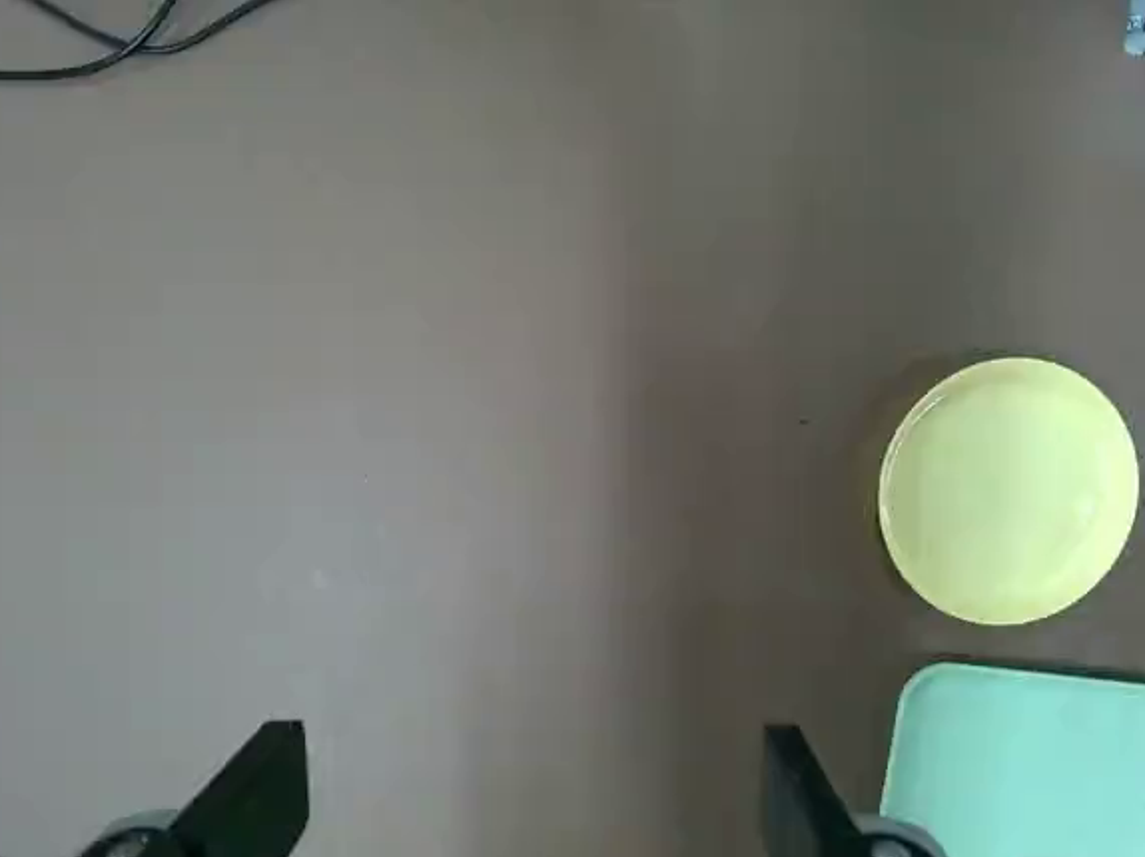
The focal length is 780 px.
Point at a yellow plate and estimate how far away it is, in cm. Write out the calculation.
Position in the image: (1008, 483)
Edge pixels: (1008, 359), (1008, 622)
Span in the image = 622 - 359 = 263 px
Real span ≈ 18.4 cm
Distance = focal length · real span / span in the image = 780 · 18.4 / 263 = 54.6 cm
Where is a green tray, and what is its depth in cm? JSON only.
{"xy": [1022, 768], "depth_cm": 56.4}
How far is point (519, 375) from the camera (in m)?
0.522
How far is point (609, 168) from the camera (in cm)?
51.1
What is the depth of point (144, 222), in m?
0.501
